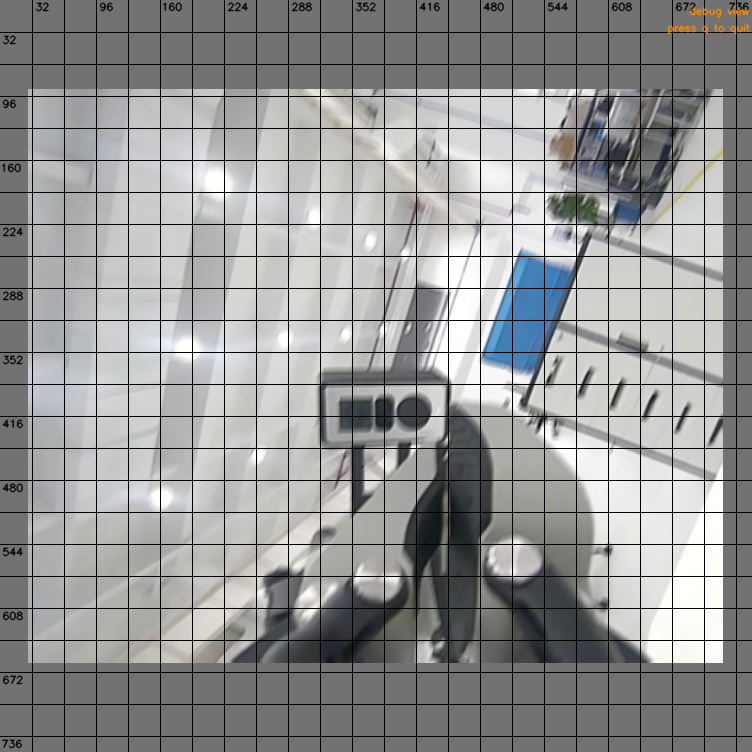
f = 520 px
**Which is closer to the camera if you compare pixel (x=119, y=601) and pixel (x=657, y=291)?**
Pixel (x=657, y=291)

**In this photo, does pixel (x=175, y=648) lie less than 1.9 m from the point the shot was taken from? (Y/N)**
N

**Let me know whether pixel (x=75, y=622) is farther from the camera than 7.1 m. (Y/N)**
N

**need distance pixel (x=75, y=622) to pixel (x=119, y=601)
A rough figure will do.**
Roughly 0.4 m

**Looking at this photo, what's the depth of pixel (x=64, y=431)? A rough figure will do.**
Roughly 3.5 m

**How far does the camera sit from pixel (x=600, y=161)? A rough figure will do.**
Roughly 5.5 m

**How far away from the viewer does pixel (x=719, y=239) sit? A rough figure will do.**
Roughly 3.3 m

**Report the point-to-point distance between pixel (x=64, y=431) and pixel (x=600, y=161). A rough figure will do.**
Roughly 5.5 m

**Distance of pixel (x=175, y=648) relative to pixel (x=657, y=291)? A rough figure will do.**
Roughly 5.0 m

